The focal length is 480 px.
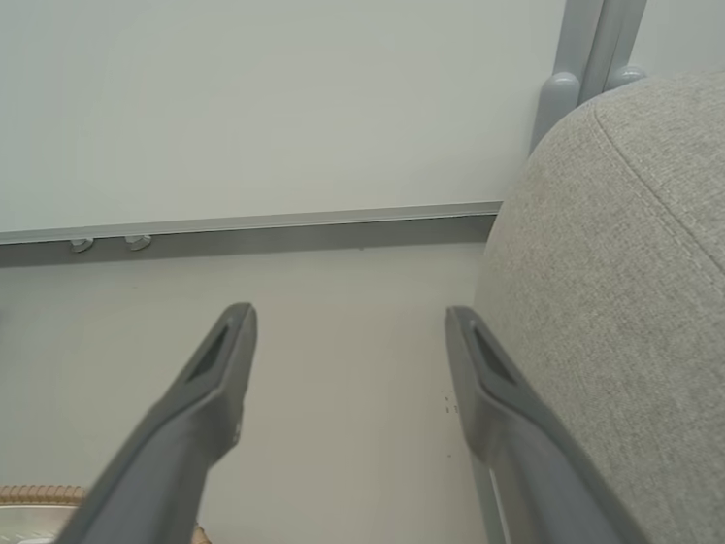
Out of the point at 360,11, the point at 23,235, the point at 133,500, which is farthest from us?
the point at 23,235

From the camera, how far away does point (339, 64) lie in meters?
0.498

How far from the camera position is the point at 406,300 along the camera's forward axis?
1.976 feet

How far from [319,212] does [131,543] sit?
57.8 cm

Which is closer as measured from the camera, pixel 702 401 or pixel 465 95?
pixel 702 401

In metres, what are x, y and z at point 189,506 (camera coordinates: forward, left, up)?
(0.072, 0.027, -0.037)

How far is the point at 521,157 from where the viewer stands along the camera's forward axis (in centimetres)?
58.1

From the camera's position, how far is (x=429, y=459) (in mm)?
452

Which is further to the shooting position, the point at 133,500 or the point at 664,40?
the point at 664,40

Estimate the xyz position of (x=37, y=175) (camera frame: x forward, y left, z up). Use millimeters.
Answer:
(575, 412, 123)

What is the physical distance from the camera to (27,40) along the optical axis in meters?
0.467

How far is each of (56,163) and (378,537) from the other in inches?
21.92

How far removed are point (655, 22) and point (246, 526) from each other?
0.623 metres

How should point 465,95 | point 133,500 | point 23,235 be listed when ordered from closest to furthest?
point 133,500
point 465,95
point 23,235

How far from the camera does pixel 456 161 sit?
0.581 metres

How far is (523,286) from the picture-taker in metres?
0.259

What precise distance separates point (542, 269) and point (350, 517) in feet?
0.969

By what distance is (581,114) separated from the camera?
0.903ft

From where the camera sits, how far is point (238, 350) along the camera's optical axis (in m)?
0.092

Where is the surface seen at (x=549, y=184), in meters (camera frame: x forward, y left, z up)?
(0.261, -0.100, 0.047)

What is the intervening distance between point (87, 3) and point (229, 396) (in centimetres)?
52.4

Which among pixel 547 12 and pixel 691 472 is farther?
pixel 547 12

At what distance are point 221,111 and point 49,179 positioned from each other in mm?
253
